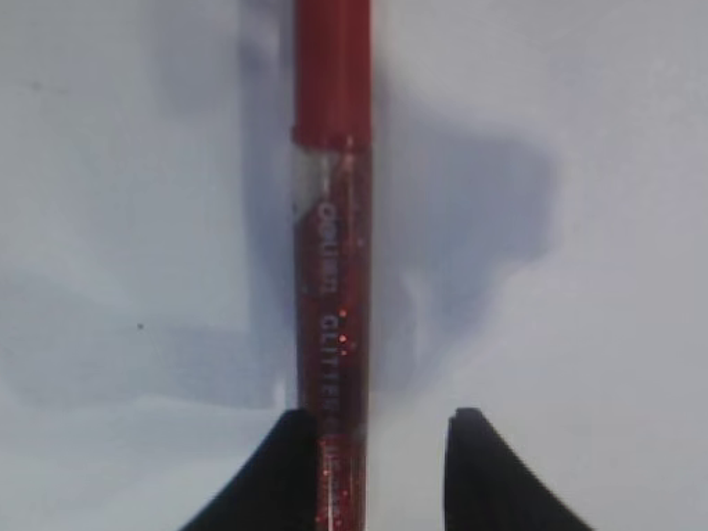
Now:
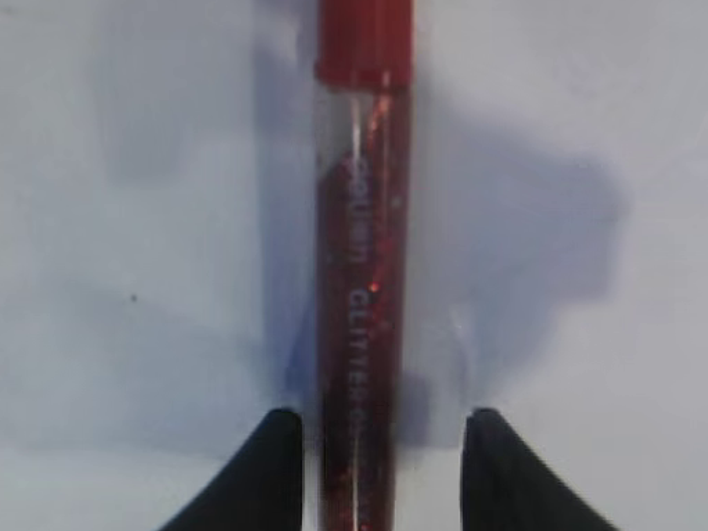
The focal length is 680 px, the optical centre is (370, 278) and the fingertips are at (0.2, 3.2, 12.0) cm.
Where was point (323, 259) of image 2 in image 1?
[300, 290]
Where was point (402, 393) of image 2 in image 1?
[369, 394]
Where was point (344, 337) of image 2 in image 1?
[318, 356]
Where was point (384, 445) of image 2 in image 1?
[355, 446]
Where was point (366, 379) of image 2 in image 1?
[337, 391]
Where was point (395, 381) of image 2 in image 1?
[363, 390]
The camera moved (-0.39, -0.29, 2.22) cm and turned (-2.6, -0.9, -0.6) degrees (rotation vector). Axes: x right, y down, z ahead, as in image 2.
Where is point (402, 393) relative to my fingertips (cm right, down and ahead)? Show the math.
Match in image 1: (369, 394)
Lens distortion: small
Corrected for the turn = (369, 394) rotated by (2.6, 0.9, 0.6) degrees = (379, 363)
Parallax in y = 363 - 393 = -30 px
Pixels from centre = 363 - 278 = 85 px
Depth = (focal length · move down - pixels from centre · move ahead) / parallax = (680 · (-0.29) - 85 · 2.22) / (-30) = (-197.2 - 188.7) / (-30) = -385.9 / (-30) = 12.9 cm
Right of the camera = (x - centre x) · depth / focal length = (402 - 370) · 12.9 / 680 = 0.6 cm
Down from the camera = (y - centre y) · depth / focal length = (393 - 278) · 12.9 / 680 = 2.2 cm
Offset = (right, down, depth) - fingertips = (0.6, 2.2, 12.9) - (0.2, 3.2, 12.0) = (0.4, -1.0, 0.9) cm
Between the fingers? maybe
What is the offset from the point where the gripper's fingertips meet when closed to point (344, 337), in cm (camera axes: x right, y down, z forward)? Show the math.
Match in image 1: (318, 356)
Lens distortion: small
Corrected for the turn = (318, 356) rotated by (2.6, 0.9, 0.6) degrees = (328, 324)
Parallax in x = 328 - 344 = -16 px
Pixels from centre = 328 - 370 = -42 px
Depth = (focal length · move right - pixels from centre · move ahead) / parallax = (680 · (-0.39) - (-42) · 2.22) / (-16) = (-265.2 - (-93.24)) / (-16) = -171.96 / (-16) = 10.7 cm
Right of the camera = (x - centre x) · depth / focal length = (344 - 370) · 10.7 / 680 = -0.4 cm
Down from the camera = (y - centre y) · depth / focal length = (337 - 278) · 10.7 / 680 = 0.9 cm
Offset = (right, down, depth) - fingertips = (-0.4, 0.9, 10.7) - (0.2, 3.2, 12.0) = (-0.6, -2.3, -1.3) cm
Between the fingers? no
